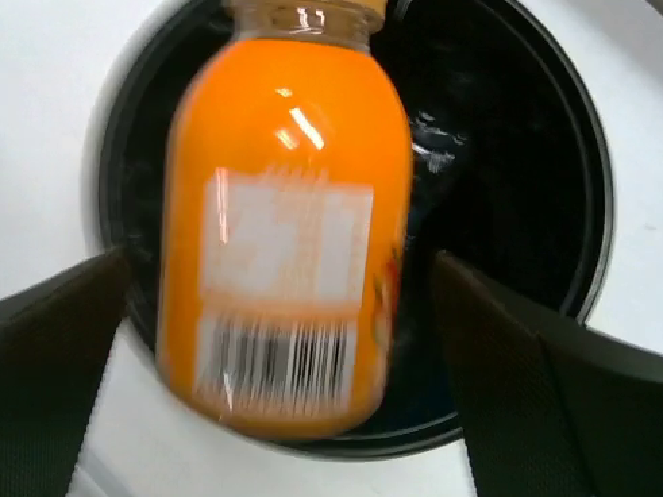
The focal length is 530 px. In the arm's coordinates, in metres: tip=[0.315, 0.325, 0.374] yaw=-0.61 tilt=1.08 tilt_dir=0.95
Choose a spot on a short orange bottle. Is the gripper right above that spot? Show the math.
Short orange bottle: at (286, 232)
Where the gripper would land: (277, 258)
Error right in the image ≈ 0.003 m
Error up in the image ≈ 0.003 m
Image right, in the arm's axes = (cos(yaw), sin(yaw)) = (cos(-0.61), sin(-0.61)) = (0.820, -0.573)
Image up, in the arm's axes = (-sin(yaw), cos(yaw)) = (0.573, 0.820)
Move = error right * image right + error up * image up = 0.003 * (0.820, -0.573) + 0.003 * (0.573, 0.820) = (0.004, 0.001) m
Target = tip + move = (0.315, 0.325) + (0.004, 0.001) = (0.319, 0.326) m
Length of the move = sqrt(0.004^2 + 0.001^2) = 0.004 m
Lined up (within 0.02 m)? 0.004 < 0.02, so yes
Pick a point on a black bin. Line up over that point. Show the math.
Black bin: at (594, 207)
Where the gripper would land: (277, 258)
Error right in the image ≈ 0.142 m
Error up in the image ≈ 0.031 m
Image right, in the arm's axes = (cos(yaw), sin(yaw)) = (cos(-0.61), sin(-0.61)) = (0.820, -0.573)
Image up, in the arm's axes = (-sin(yaw), cos(yaw)) = (0.573, 0.820)
Move = error right * image right + error up * image up = 0.142 * (0.820, -0.573) + 0.031 * (0.573, 0.820) = (0.134, -0.056) m
Target = tip + move = (0.315, 0.325) + (0.134, -0.056) = (0.449, 0.269) m
Length of the move = sqrt(0.134^2 + (-0.056)^2) = 0.145 m
Lined up before moving (within 0.02 m)? 0.145 >= 0.02, so no
